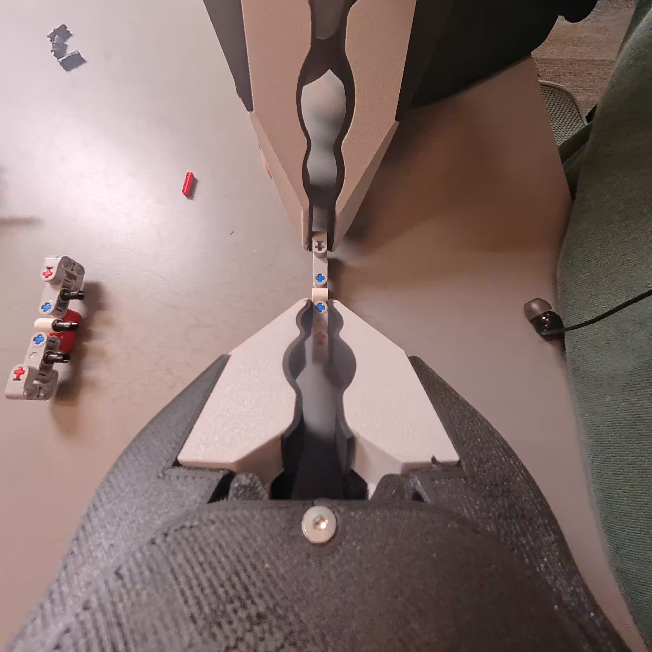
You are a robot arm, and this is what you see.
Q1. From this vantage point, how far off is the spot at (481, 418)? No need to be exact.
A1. 0.08 meters from the camera.

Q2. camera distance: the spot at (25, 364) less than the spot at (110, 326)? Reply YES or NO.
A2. YES.

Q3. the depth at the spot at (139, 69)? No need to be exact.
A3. The depth is 0.21 meters.

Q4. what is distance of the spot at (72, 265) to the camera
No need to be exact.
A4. About 0.15 meters.

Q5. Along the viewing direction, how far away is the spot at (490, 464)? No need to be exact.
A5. It's 0.06 meters away.

